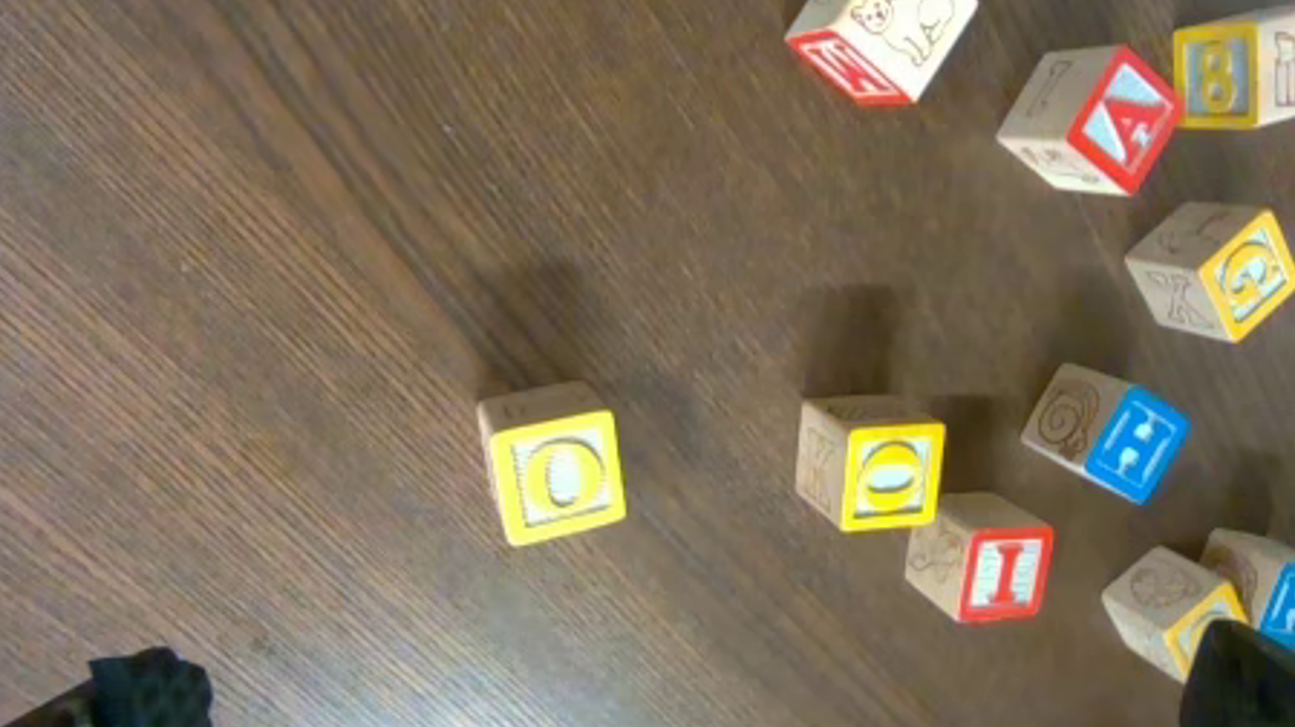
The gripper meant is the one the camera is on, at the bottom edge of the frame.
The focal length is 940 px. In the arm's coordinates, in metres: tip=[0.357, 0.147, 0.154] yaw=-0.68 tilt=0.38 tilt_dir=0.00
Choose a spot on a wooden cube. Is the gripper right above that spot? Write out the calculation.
Wooden cube: at (886, 10)
Where the gripper would land: (479, 365)
Gap right in the image ≈ 0.098 m
Gap up in the image ≈ 0.089 m
Image right, in the arm's axes = (cos(yaw), sin(yaw)) = (cos(-0.68), sin(-0.68)) = (0.778, -0.629)
Image up, in the arm's axes = (-sin(yaw), cos(yaw)) = (0.629, 0.778)
Move = gap right × image right + gap up × image up = 0.098 × (0.778, -0.629) + 0.089 × (0.629, 0.778) = (0.132, 0.008) m
Target = tip + move = (0.357, 0.147) + (0.132, 0.008) = (0.489, 0.155) m
Distance to move = √(0.132² + 0.008²) = 0.132 m
Lined up (within 0.02 m)? 0.132 ≥ 0.02, so no
